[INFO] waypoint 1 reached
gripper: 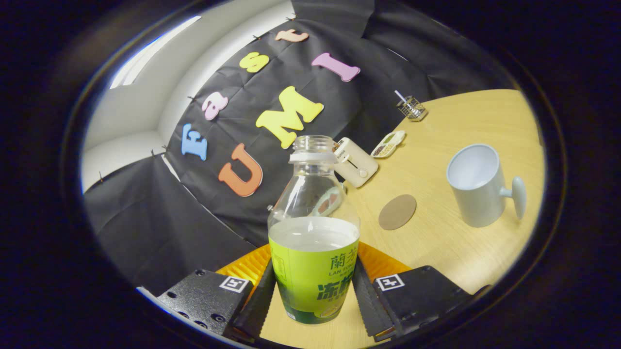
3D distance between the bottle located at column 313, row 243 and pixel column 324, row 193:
35 mm
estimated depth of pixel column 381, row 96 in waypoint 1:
719 mm
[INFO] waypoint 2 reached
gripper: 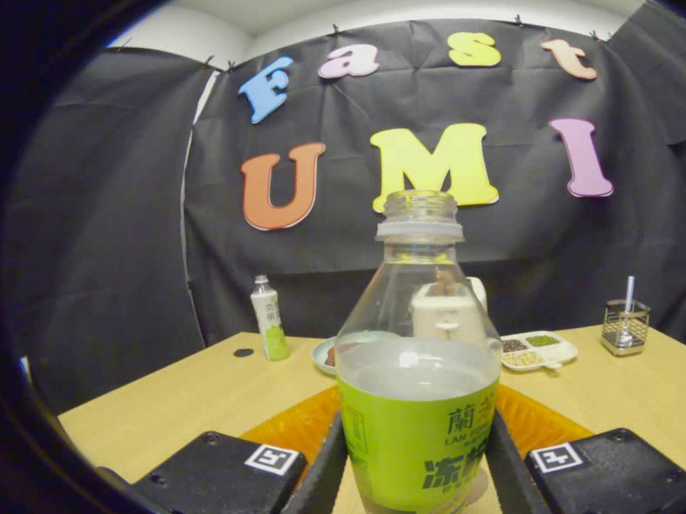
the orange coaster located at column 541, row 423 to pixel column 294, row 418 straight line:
104 mm
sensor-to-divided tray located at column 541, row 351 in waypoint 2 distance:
400 mm
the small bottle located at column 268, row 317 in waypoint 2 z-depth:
608 mm
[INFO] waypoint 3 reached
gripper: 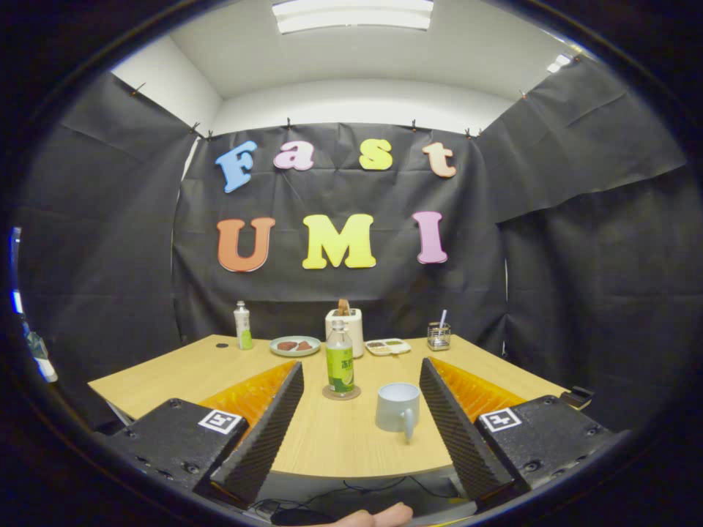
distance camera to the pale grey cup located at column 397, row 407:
315 mm
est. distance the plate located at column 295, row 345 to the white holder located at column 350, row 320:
297 mm
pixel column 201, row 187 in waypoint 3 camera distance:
1097 mm
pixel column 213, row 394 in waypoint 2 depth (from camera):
431 mm
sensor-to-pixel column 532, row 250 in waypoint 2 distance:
608 mm
